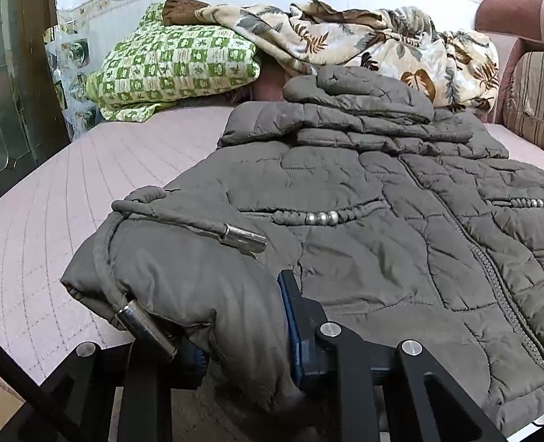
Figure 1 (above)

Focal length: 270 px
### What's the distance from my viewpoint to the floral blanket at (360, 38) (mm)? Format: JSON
{"answer_mm": 617}

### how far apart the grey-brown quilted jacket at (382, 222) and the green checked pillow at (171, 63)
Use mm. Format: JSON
{"answer_mm": 643}

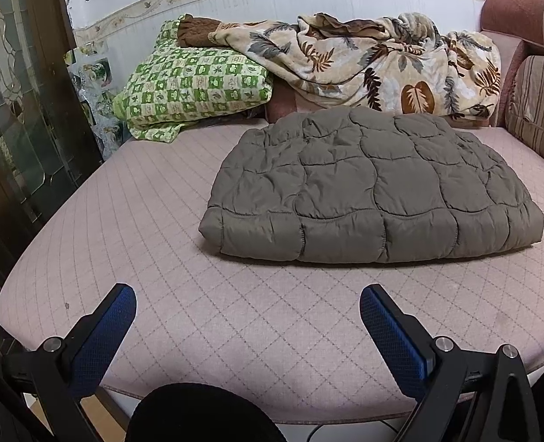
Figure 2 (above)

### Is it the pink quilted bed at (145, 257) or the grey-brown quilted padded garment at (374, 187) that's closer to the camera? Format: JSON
{"answer": "grey-brown quilted padded garment"}

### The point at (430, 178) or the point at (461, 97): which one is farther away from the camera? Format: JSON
{"answer": "point at (461, 97)"}

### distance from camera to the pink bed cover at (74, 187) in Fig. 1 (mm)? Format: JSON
{"answer_mm": 348}

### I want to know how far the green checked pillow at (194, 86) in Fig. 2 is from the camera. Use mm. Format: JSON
{"answer_mm": 680}

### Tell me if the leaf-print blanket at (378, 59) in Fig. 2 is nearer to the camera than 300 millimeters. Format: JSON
{"answer": false}

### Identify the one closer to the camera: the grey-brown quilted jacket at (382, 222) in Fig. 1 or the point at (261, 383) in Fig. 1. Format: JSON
{"answer": "point at (261, 383) in Fig. 1"}

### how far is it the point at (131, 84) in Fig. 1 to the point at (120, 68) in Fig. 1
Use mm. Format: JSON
{"answer_mm": 71}

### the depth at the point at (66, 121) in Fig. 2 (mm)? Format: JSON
{"answer_mm": 851}

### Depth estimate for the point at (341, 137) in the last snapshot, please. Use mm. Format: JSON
{"answer_mm": 406}

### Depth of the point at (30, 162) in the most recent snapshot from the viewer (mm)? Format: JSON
{"answer_mm": 701}

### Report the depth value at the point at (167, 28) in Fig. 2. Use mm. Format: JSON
{"answer_mm": 786}

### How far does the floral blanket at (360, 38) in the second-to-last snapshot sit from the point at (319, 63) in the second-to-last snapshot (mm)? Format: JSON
{"answer_mm": 174}

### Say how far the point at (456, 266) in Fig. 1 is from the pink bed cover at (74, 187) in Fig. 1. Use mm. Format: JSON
{"answer_mm": 489}

